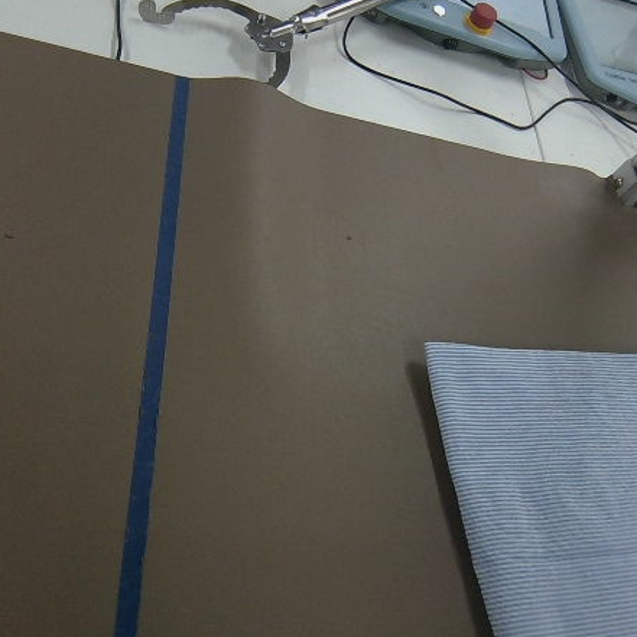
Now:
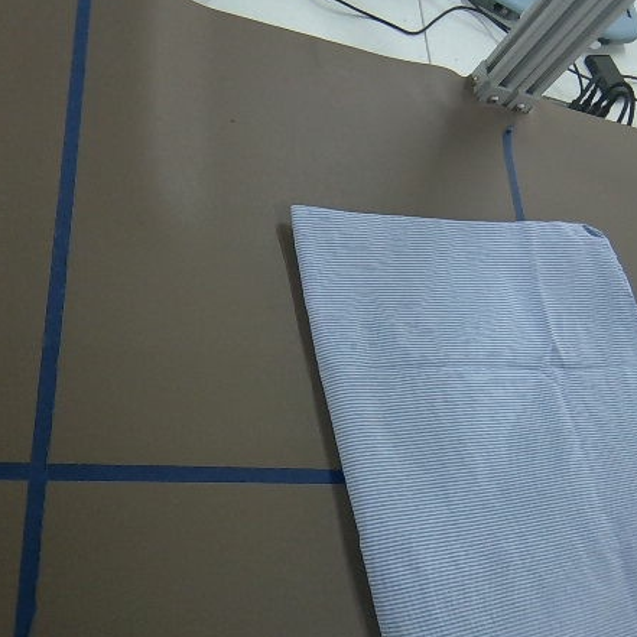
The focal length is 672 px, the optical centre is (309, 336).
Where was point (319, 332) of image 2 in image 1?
[472, 511]
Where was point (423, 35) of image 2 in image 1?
[534, 129]
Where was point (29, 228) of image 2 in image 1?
[111, 384]
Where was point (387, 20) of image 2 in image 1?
[494, 115]
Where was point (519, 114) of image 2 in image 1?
out of view
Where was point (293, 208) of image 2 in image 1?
[429, 346]
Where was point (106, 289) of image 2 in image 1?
[204, 462]
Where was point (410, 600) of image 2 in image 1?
out of view
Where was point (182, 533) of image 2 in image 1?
out of view
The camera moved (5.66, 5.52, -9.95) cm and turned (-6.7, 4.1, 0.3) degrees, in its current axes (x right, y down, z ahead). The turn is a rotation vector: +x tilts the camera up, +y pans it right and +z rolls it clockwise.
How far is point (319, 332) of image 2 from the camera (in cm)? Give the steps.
In image 1: (472, 511)
Lens distortion: small
Without the rotation = (472, 511) rotated by (6.7, -4.1, -0.3) degrees = (419, 427)
Disparity in x = 419 - 319 = 100 px
Pixels from centre = 419 - 309 = 110 px
Depth = (focal length × move right - pixels from centre × move ahead) / disparity = (672 × 5.66 - 110 × (-9.95)) / 100 = (3803.52 - (-1094.5)) / 100 = 4898.02 / 100 = 49.0 cm
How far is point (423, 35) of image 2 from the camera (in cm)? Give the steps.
In image 1: (534, 129)
Lens distortion: small
Without the rotation = (534, 129) rotated by (6.7, -4.1, -0.3) degrees = (489, 44)
Disparity in x = 489 - 423 = 66 px
Pixels from centre = 489 - 309 = 180 px
Depth = (focal length × move right - pixels from centre × move ahead) / disparity = (672 × 5.66 - 180 × (-9.95)) / 66 = (3803.52 - (-1791)) / 66 = 5594.52 / 66 = 84.8 cm
